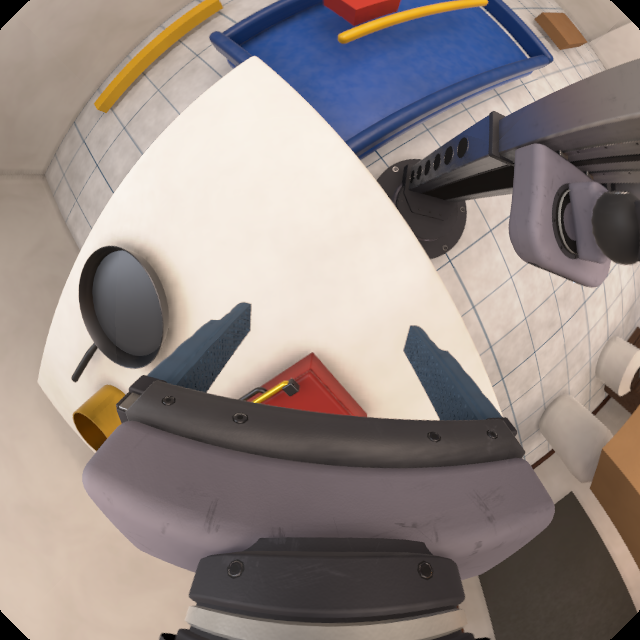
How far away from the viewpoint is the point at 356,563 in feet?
0.090

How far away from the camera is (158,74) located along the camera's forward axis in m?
0.816

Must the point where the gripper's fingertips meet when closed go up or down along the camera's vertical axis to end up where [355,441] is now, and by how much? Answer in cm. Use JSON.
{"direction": "down", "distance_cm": 2.7}

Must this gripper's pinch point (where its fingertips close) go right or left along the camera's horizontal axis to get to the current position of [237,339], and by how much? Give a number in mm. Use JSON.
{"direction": "left", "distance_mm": 66}

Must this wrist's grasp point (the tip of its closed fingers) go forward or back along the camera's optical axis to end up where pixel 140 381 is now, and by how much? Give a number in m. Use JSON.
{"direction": "back", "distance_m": 0.122}

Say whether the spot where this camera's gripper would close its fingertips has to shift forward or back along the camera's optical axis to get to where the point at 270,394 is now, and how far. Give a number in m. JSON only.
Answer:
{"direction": "forward", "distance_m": 0.169}

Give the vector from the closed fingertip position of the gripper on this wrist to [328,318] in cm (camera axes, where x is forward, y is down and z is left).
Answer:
(23.1, -0.9, -0.6)

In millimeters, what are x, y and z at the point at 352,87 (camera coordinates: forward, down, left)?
(722, -903, -126)

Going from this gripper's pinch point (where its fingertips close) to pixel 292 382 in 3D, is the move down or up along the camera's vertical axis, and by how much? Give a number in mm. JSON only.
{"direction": "down", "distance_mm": 84}

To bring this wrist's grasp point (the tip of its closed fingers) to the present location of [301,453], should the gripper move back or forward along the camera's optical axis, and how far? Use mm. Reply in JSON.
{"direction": "back", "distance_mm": 148}

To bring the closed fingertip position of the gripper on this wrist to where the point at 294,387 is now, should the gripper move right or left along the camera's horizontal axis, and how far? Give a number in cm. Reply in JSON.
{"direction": "left", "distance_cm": 4.5}

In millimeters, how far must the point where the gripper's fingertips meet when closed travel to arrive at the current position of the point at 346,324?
237

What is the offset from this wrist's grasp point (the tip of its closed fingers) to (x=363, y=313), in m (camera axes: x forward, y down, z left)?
(0.226, -0.017, -0.065)

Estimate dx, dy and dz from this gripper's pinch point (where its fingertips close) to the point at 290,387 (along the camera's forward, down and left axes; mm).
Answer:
(160, 92, 51)

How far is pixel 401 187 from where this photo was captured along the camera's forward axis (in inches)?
37.71

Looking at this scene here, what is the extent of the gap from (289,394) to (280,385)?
19 mm

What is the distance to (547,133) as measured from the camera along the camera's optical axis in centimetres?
21.3

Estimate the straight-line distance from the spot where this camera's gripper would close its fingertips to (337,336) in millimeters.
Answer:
244

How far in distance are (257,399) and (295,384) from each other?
6.9cm
